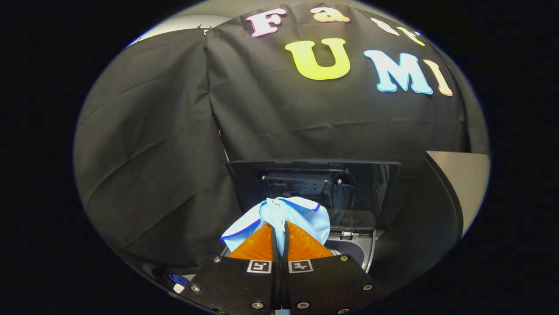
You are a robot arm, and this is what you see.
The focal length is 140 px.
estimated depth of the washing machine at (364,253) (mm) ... 212
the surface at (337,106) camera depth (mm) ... 622
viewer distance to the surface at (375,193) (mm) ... 213
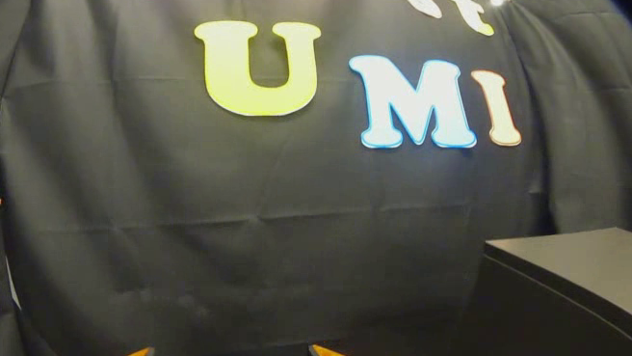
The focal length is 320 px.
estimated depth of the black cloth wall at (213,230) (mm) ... 670
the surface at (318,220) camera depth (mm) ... 758
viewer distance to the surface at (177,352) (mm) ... 615
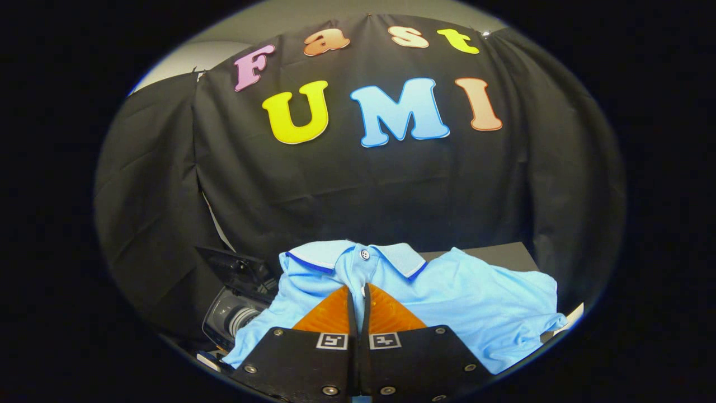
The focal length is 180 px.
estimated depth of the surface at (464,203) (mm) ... 707
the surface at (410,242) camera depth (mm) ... 845
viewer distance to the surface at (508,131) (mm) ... 526
